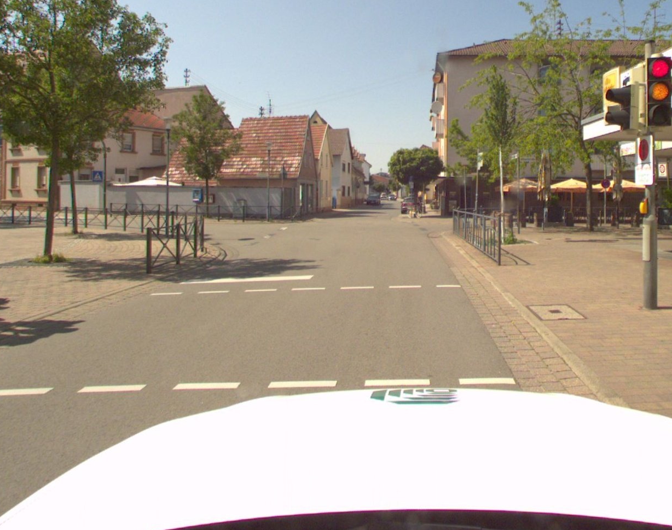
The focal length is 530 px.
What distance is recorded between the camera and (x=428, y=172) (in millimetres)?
36229

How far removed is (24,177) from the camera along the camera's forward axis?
44895mm

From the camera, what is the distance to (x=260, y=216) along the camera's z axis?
34842mm

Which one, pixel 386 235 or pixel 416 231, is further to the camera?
pixel 416 231

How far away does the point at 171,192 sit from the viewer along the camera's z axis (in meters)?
37.1

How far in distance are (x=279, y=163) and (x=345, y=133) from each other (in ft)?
73.9

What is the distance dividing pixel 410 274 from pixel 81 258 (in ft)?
28.5

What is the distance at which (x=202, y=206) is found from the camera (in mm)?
36406

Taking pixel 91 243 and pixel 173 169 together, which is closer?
pixel 91 243

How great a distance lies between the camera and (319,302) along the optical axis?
7.59 meters

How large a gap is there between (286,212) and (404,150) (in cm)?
977

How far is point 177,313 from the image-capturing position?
7.26m

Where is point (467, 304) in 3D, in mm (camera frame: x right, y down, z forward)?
(1745, 502, 6922)

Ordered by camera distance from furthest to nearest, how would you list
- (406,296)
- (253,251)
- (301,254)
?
(253,251)
(301,254)
(406,296)

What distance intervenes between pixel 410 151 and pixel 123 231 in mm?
20399

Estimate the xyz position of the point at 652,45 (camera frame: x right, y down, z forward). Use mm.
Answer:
(3845, -2613, 5716)

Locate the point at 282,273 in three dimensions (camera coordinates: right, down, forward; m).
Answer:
(-0.99, 0.11, 10.82)

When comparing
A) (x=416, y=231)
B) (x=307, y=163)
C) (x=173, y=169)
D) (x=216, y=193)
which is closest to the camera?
(x=416, y=231)

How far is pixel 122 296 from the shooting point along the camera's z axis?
8898 mm

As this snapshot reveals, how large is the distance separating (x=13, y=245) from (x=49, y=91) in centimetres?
757

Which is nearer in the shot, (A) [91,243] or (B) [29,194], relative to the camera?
(A) [91,243]

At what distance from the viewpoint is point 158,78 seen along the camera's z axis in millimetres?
13346

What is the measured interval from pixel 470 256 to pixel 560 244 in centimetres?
333
